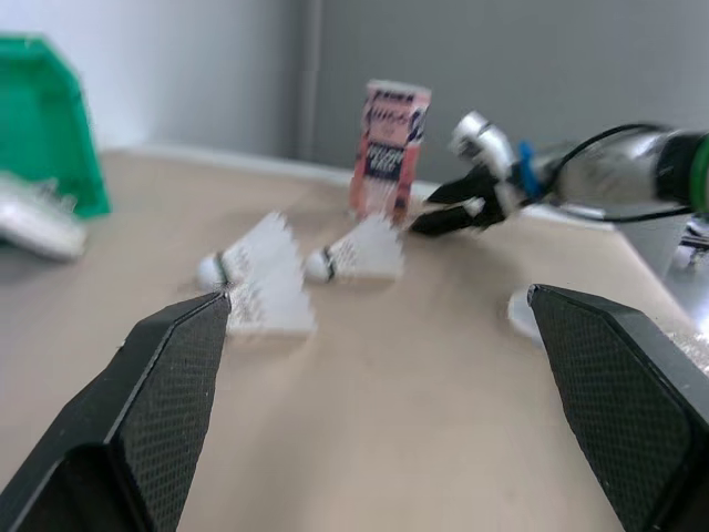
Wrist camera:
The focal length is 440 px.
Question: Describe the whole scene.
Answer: Several white shuttlecocks lie on a tan table, with a pink and red package standing behind them and a robot arm with a black gripper close to it. A green plastic object and a blurry white object are on the left, and a grey wall is in the background. Two black gripper fingers with textured pads frame the view at the bottom.

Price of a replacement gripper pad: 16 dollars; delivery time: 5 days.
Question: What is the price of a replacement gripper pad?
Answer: 16 dollars

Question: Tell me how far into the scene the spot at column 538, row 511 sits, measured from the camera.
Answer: Around 0.194m.

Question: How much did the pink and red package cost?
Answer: The photo doesn't show what it cost, so I can't tell.

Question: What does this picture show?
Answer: A robot gripper's view of a tan tabletop with white shuttlecocks, a pink and red package, and another robot arm reaching in from the right.

